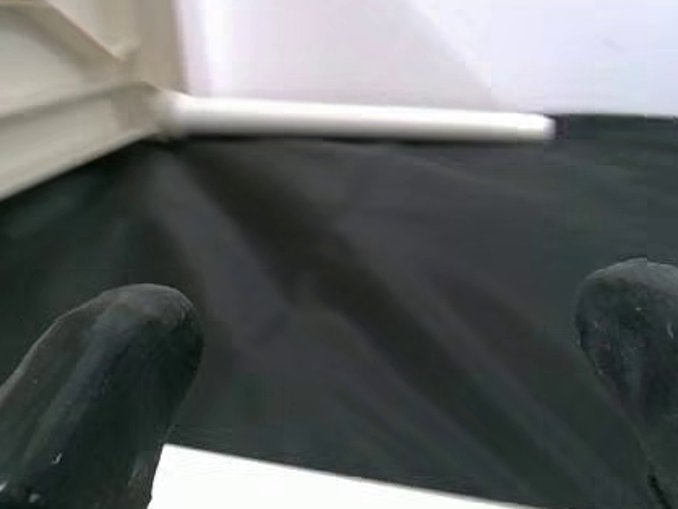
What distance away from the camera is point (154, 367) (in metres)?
0.083

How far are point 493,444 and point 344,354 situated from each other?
3.14 inches

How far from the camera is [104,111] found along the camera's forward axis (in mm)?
568

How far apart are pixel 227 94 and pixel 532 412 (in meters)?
0.514

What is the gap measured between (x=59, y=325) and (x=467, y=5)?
609mm

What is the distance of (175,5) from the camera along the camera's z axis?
2.107ft

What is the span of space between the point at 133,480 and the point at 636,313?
67mm

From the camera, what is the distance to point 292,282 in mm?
359

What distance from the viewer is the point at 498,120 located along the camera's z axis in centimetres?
63.3

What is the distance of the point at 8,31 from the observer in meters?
0.450

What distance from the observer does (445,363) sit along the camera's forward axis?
292 millimetres

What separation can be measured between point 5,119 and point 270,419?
1.064 ft

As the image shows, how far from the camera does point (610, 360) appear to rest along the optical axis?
9.4 cm

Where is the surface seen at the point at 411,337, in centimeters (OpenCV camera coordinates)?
(3.4, 3.9, 30.8)

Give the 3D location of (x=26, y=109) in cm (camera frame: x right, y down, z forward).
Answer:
(-22.9, -10.7, 47.6)

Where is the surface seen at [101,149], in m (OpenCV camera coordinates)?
(-0.204, -0.090, 0.561)

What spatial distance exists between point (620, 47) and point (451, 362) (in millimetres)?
439

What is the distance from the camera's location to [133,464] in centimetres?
7.8
